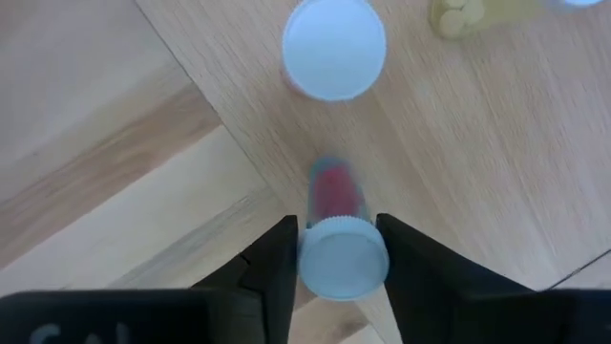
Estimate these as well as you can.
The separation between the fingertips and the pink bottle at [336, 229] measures 3 centimeters.
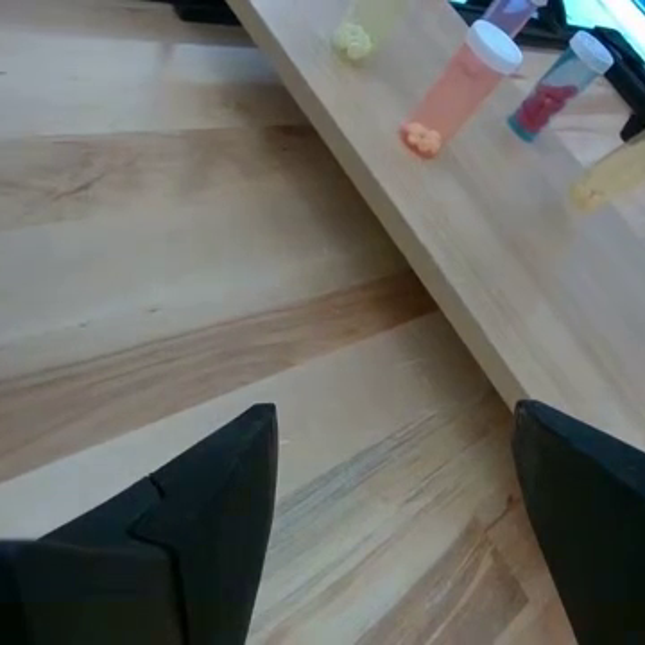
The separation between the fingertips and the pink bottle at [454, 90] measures 21 centimeters.
